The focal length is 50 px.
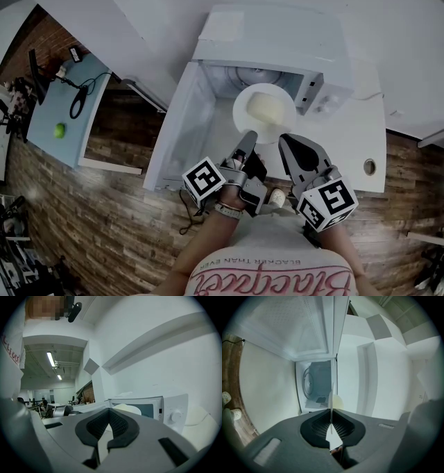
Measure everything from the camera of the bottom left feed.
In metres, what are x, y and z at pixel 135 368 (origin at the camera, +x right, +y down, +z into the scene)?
(0.282, -0.170, 0.563)

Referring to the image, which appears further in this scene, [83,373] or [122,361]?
[83,373]

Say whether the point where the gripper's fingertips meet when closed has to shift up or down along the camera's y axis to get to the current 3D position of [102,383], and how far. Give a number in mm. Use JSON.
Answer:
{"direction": "up", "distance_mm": 45}

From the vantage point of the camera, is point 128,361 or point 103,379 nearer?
point 128,361

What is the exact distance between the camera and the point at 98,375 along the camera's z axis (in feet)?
2.704

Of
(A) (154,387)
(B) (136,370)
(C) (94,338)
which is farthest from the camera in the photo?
(C) (94,338)

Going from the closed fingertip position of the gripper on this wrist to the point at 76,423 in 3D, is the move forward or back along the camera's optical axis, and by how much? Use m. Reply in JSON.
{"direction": "back", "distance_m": 0.059}

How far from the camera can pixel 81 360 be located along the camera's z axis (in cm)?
222.9

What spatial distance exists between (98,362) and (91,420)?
0.832 meters

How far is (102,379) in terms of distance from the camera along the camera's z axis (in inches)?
30.20

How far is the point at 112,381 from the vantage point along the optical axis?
0.854m

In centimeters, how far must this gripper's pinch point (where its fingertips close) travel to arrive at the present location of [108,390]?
66.7

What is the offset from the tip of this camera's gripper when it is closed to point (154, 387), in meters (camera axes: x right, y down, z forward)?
(0.431, -0.015, 0.309)

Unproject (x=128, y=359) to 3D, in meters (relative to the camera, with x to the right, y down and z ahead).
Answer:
(0.229, -0.296, 0.611)

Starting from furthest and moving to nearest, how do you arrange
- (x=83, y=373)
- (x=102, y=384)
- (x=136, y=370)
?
(x=83, y=373) > (x=102, y=384) > (x=136, y=370)

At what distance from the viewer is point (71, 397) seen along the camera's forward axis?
3829 millimetres

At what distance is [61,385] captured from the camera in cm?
353.8

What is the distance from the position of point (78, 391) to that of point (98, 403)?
3723 millimetres

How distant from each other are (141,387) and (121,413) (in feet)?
1.764

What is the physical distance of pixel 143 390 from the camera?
50.2 centimetres

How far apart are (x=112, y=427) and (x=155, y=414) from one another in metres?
0.217

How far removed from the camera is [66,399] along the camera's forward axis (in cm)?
353.8

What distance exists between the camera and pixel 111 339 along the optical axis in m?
0.601

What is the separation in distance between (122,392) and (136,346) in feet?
1.967

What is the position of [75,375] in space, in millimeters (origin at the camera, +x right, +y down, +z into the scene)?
(-2924, -589, 3864)

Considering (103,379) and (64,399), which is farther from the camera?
(64,399)

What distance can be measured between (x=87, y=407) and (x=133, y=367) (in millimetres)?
603
